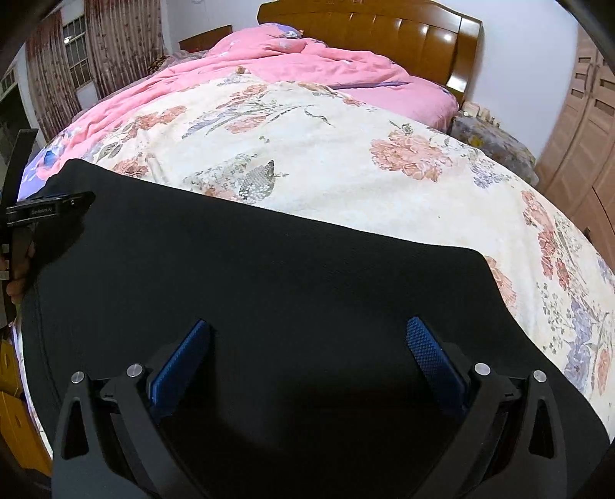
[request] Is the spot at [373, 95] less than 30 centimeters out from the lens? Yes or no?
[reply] No.
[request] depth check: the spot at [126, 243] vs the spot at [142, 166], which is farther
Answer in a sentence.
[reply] From the camera's viewpoint, the farther of the spot at [126, 243] and the spot at [142, 166] is the spot at [142, 166].
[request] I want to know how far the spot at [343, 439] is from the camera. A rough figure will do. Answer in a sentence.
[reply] The spot at [343, 439] sits 8 centimeters from the camera.
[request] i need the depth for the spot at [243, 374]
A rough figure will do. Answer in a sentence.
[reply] The estimated depth of the spot at [243, 374] from the camera is 9 centimeters.
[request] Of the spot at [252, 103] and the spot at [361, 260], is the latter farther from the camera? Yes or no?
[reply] No.
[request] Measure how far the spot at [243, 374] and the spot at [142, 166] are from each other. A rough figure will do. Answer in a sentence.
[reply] distance from the spot at [243, 374] to the spot at [142, 166] is roughly 26 centimeters
